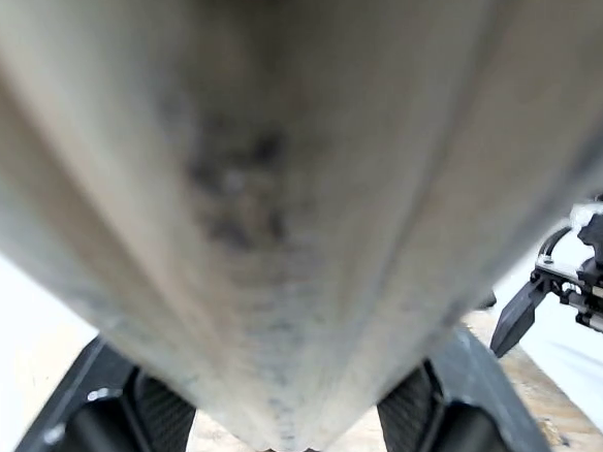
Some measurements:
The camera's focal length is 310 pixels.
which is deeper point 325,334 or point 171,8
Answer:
Point 325,334, I'd say.
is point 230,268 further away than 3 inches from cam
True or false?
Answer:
false
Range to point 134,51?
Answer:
Roughly 1.2 inches.
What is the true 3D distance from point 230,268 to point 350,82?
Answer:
They're about 1.1 inches apart.
